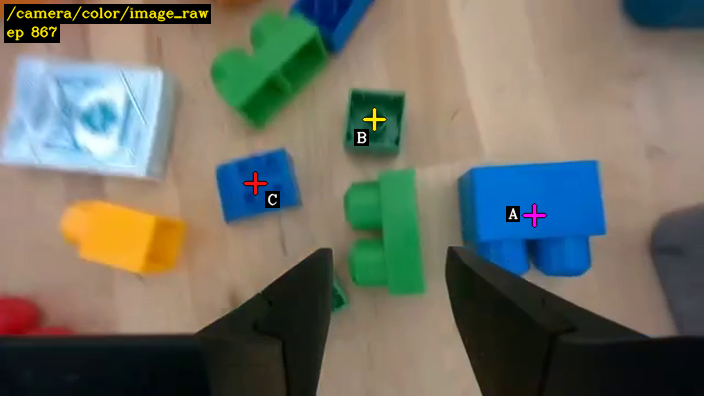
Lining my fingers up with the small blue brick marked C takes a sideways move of 0.064 metres left.
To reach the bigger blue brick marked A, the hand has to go right.
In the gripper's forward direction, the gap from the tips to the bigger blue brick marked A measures 0.061 metres.
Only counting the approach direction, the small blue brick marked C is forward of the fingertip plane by 0.090 metres.
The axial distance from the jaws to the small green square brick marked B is 0.103 metres.
